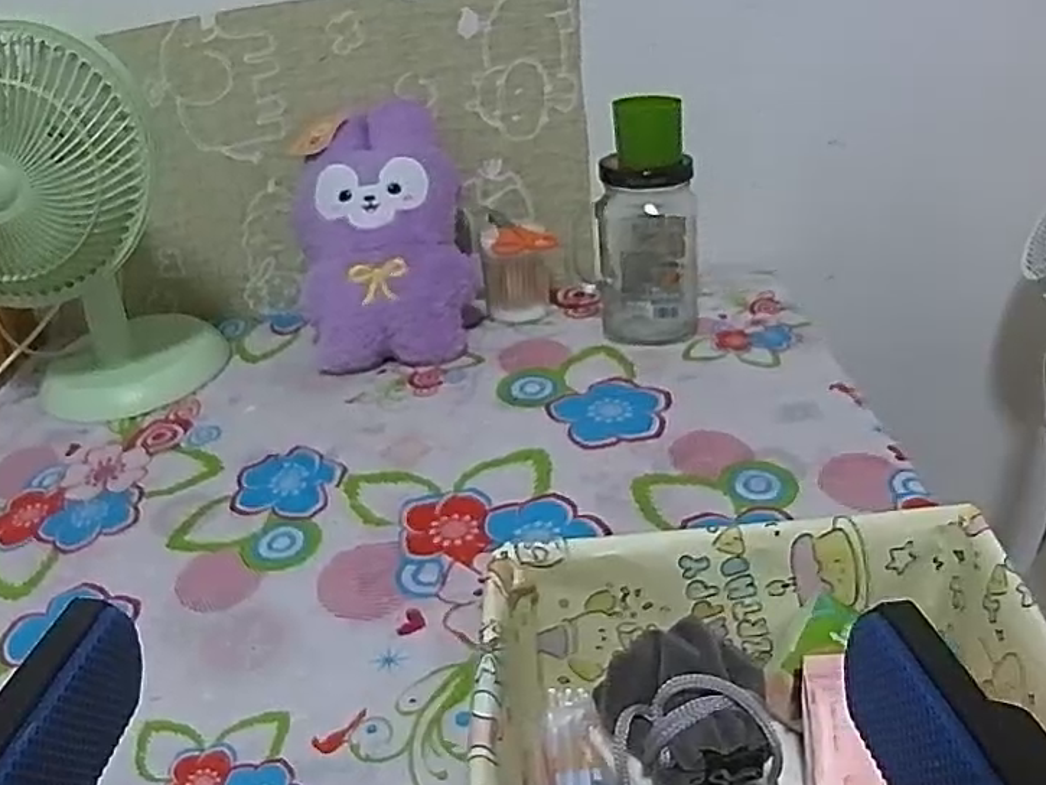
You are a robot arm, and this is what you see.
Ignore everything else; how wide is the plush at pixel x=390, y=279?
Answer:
Around 4.9 inches.
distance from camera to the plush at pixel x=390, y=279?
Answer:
Around 26.4 inches.
